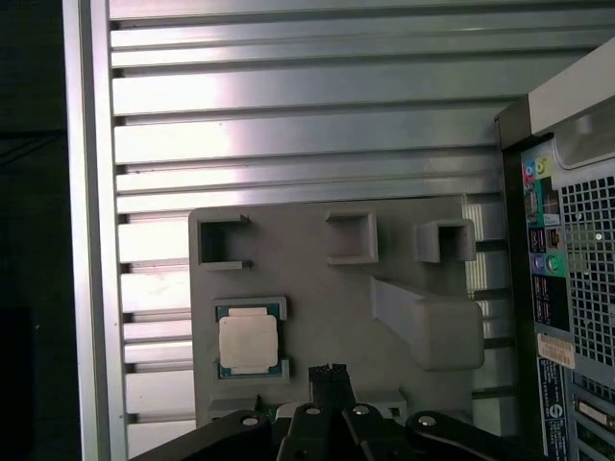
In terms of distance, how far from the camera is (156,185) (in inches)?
12.08

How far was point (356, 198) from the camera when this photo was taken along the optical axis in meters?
0.310

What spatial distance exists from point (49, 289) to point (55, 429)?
1.352 feet

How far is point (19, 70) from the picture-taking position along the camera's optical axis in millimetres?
1157

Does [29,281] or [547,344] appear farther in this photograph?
[29,281]

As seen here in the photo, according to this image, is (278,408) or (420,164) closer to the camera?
(278,408)

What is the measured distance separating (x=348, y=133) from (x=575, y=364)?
0.230 m

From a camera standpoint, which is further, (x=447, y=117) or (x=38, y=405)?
(x=38, y=405)

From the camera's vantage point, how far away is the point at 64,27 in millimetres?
309

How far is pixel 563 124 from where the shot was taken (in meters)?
0.234

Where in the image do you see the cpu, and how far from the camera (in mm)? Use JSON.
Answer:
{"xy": [248, 343], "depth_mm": 282}

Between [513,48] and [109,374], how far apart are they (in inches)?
16.73

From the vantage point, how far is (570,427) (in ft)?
0.938

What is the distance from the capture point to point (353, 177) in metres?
0.310

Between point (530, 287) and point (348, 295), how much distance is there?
0.141 m

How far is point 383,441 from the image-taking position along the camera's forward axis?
96mm

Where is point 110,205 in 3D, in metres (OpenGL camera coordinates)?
(-0.157, 0.024, -0.305)

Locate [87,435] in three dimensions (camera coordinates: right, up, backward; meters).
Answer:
(-0.172, -0.159, -0.298)
